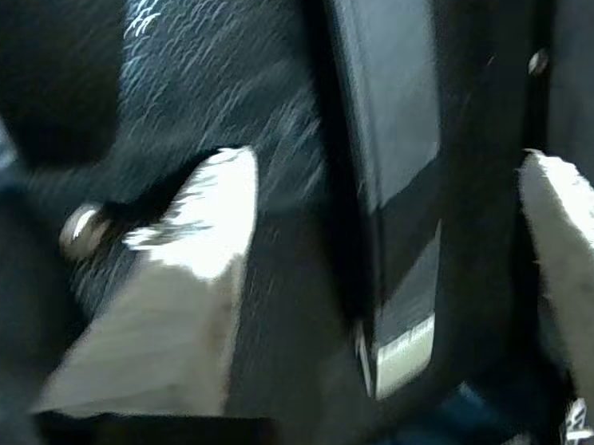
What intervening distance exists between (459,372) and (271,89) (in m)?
0.151

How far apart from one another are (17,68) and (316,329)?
0.106 metres

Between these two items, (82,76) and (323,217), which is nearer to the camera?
(82,76)

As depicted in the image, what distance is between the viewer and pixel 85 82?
0.105 meters

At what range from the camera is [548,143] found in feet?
0.586

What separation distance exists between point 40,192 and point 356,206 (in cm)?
7.2

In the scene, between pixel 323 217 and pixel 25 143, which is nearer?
pixel 25 143

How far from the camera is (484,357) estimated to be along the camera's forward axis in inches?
8.63

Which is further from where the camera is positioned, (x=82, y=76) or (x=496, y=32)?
(x=496, y=32)

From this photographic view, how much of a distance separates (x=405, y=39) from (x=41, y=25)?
0.247 feet

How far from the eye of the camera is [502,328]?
0.217 m

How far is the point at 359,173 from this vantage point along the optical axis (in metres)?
0.126

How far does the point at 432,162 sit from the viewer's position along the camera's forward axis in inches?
5.28

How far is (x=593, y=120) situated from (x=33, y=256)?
0.165m

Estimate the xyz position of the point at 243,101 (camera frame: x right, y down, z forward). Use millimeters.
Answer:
(-12, -29, 122)

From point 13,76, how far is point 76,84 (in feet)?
0.034

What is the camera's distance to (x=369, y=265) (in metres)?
0.140

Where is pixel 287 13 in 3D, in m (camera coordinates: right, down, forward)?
(-0.002, -0.049, 0.118)

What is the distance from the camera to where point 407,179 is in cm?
13.2

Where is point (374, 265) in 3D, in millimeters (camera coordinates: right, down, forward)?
(21, 12, 140)

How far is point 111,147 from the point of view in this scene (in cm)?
11.3
